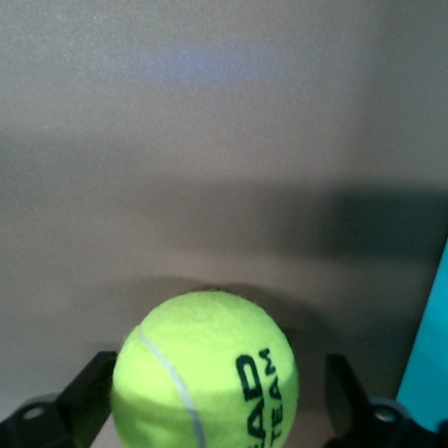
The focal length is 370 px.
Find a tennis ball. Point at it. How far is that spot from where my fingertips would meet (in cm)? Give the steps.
Where the fingertips would meet: pixel (224, 363), depth ≈ 16.4 cm
Tennis ball: pixel (205, 377), depth ≈ 10.7 cm
Forward = object depth - fingertip depth = 10.7 - 16.4 = -5.7 cm
Right of the fingertips ≈ -0.2 cm
Down from the fingertips ≈ -1.7 cm
Distance = √(forward² + right² + down²) = √((-5.7)² + (-0.2)² + (-1.7)²) = 6.0 cm
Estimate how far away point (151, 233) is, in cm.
14.6
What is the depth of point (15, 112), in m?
0.13
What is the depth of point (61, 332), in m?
0.16
